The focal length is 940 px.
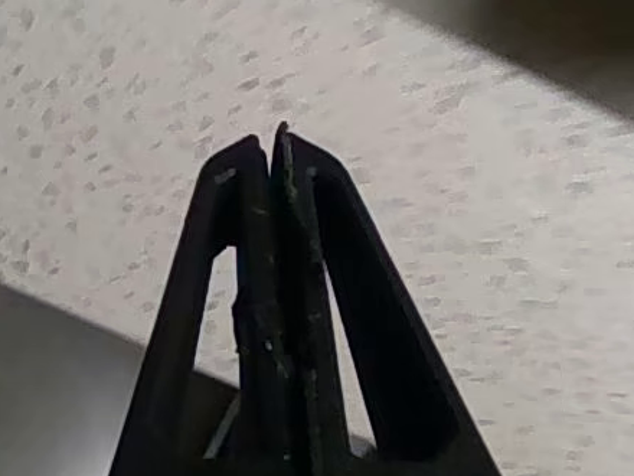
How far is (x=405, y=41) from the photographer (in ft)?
0.770

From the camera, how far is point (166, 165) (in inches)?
9.31

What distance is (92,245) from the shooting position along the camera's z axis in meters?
0.240

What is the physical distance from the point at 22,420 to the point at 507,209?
108.8 cm

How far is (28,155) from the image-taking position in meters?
0.232

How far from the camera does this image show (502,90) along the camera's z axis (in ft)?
0.793

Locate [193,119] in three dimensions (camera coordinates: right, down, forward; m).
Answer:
(-0.031, -0.030, 0.234)

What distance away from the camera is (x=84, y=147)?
0.233 metres

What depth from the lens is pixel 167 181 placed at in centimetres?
23.8

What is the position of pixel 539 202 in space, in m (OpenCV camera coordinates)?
(0.056, -0.009, 0.251)

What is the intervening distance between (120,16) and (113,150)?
0.034 meters

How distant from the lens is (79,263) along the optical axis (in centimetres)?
24.1

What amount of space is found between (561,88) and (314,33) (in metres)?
0.063

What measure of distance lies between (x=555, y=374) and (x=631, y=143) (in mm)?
65

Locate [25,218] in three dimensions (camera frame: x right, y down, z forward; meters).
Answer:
(-0.076, -0.005, 0.236)

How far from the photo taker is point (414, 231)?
25.0 centimetres
